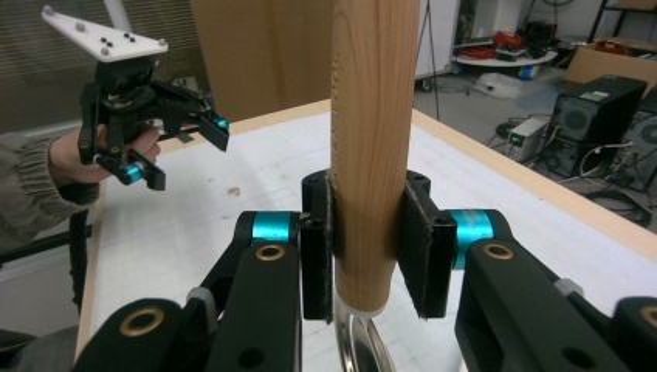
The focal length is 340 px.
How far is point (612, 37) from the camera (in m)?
2.40
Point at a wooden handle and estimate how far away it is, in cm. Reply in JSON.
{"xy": [375, 24], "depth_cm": 7.3}
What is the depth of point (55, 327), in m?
1.05
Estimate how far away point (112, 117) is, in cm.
31.7
